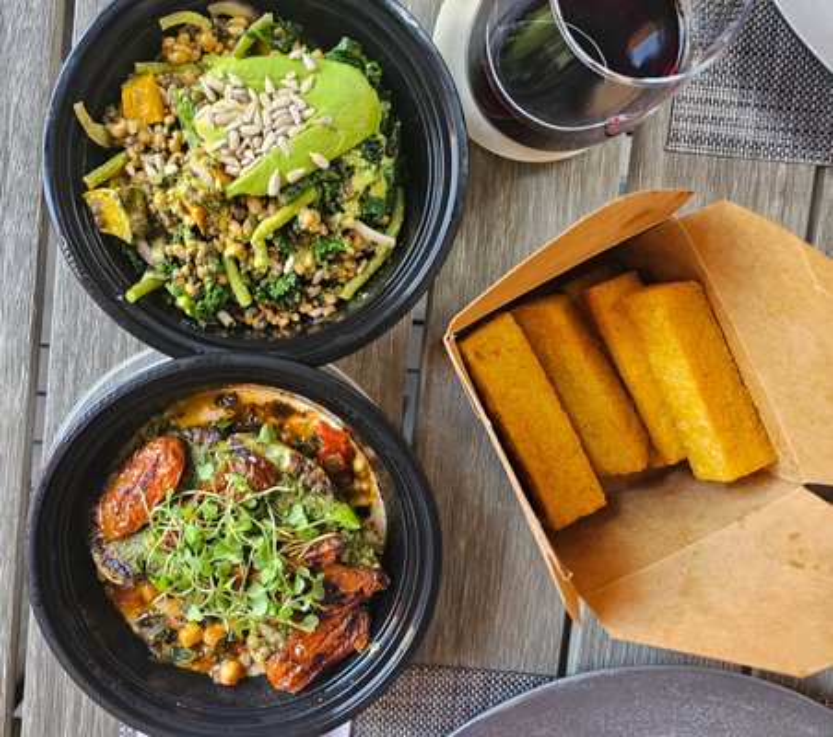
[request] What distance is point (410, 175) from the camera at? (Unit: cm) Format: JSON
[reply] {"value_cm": 70.1}
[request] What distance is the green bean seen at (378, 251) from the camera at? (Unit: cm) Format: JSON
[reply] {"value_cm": 68.7}
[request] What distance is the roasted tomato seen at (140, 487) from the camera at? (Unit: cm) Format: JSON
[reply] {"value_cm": 67.8}
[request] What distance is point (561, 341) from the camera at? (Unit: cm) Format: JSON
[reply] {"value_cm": 72.6}
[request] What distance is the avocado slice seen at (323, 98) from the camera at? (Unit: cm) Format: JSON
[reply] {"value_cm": 66.2}
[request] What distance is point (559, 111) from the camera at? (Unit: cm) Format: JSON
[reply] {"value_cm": 67.9}
